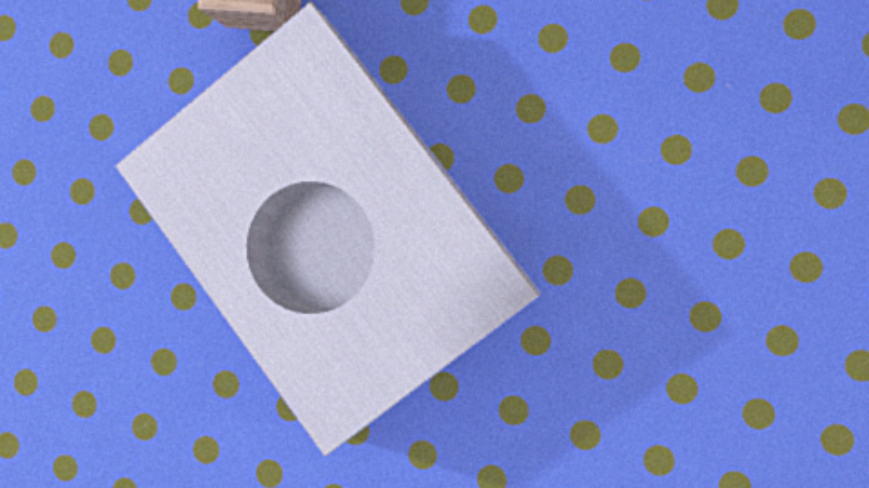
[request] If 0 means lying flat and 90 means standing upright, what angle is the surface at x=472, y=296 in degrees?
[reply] Around 0 deg
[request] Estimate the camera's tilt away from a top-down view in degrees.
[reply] Around 7 deg
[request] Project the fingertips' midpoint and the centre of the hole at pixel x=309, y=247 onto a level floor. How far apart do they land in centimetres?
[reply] Around 8.7 cm
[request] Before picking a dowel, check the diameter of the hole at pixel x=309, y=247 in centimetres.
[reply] Around 4.7 cm
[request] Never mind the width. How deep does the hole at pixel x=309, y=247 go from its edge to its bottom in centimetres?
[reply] Around 2.7 cm
